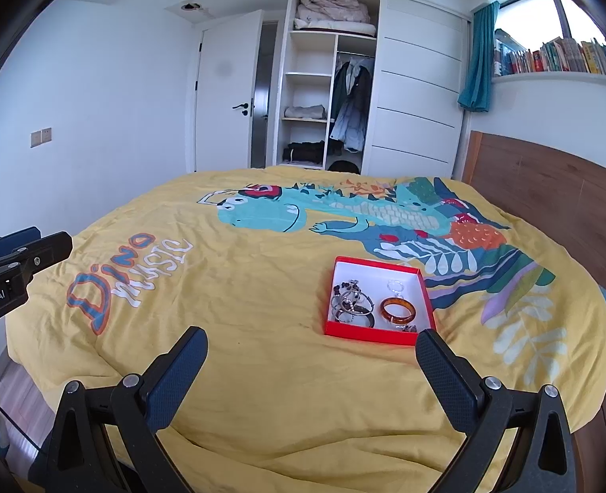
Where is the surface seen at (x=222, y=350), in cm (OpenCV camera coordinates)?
(-13.0, 16.5, 35.3)

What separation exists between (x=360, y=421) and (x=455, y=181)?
1.248m

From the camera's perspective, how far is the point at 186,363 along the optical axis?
0.083 meters

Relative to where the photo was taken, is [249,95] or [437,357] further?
[249,95]

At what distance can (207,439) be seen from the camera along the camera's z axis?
0.227 m

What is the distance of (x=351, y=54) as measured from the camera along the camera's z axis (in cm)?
154.7

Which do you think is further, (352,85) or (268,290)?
(352,85)

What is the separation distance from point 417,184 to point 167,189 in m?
1.339

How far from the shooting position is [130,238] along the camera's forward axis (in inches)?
25.31

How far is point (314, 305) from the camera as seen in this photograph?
0.468m

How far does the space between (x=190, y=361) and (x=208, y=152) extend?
2.574 meters

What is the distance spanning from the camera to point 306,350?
36.9cm

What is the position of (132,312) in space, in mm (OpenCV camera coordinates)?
(-336, 123, 383)

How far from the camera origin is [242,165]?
2108 millimetres

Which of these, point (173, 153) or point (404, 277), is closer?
point (404, 277)

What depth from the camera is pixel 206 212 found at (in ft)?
2.720

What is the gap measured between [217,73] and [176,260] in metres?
2.197

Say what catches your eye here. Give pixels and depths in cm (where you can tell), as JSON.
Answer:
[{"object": "yellow dinosaur bedspread", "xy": [243, 290], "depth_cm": 49.7}, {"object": "wooden headboard", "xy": [545, 186]}, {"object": "small clear ring", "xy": [396, 286]}, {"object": "amber bangle", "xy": [398, 310]}, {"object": "shallow red box", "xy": [338, 331], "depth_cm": 39.8}, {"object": "white door", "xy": [227, 99], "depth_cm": 189.4}]
